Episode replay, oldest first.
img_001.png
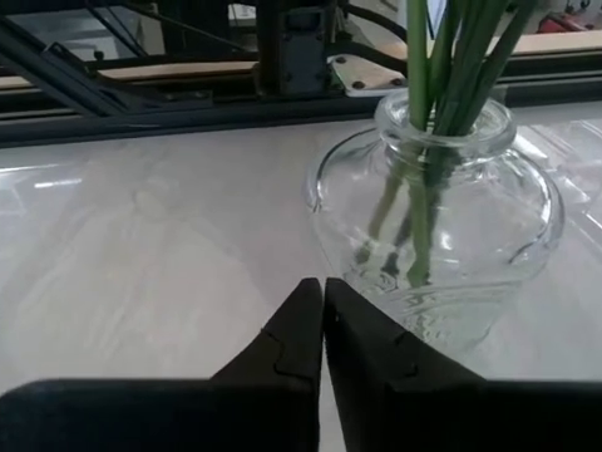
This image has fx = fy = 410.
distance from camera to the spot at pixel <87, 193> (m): 0.236
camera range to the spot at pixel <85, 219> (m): 0.219
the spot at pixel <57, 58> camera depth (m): 0.248
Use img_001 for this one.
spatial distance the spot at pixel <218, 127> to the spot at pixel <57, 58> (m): 0.110
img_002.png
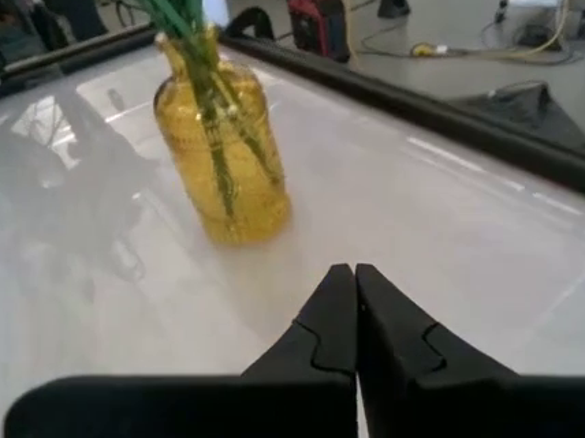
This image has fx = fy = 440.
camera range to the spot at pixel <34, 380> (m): 0.245
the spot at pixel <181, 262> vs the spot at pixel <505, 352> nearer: spot at pixel <505, 352>
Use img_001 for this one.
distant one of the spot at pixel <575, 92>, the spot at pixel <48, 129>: spot at pixel <575, 92>
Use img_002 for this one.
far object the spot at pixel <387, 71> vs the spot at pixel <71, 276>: spot at pixel <387, 71>
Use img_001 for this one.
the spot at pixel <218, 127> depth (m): 0.290
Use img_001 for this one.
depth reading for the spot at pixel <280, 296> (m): 0.182
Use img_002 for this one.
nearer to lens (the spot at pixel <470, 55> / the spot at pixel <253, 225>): spot at pixel <253, 225>
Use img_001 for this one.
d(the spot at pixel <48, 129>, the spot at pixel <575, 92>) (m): 0.401
